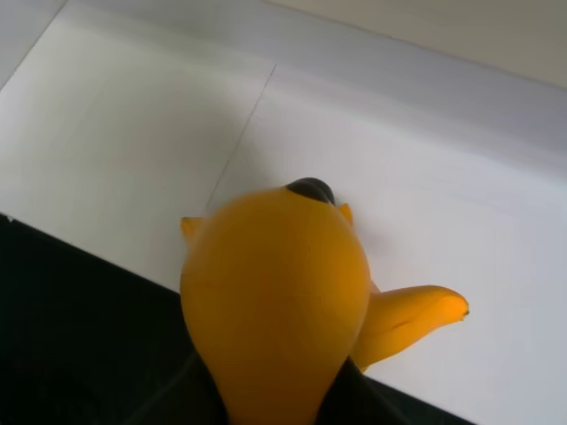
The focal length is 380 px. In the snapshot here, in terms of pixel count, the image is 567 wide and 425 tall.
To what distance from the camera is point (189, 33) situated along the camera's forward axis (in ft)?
0.824

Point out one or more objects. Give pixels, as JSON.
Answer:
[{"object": "orange toy", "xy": [278, 294]}]

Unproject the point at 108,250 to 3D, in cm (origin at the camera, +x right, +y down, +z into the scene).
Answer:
(-9.4, 2.1, 19.8)

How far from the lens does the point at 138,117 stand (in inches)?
8.97

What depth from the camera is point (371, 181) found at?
0.217 meters

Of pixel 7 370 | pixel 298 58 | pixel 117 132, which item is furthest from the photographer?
pixel 298 58

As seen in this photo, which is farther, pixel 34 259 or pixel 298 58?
pixel 298 58

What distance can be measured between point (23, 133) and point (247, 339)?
0.734 feet

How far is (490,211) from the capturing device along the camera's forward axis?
21.3cm

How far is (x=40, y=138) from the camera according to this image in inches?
8.70

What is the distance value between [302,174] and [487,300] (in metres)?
0.112

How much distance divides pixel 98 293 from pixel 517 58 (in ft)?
0.891

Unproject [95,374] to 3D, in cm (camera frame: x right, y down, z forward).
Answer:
(-9.6, 8.2, 18.6)

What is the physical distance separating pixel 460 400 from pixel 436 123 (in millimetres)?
147

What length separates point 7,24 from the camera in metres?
0.241

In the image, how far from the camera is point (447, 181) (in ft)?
0.715

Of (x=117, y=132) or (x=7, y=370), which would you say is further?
(x=117, y=132)

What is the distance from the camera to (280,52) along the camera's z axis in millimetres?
247
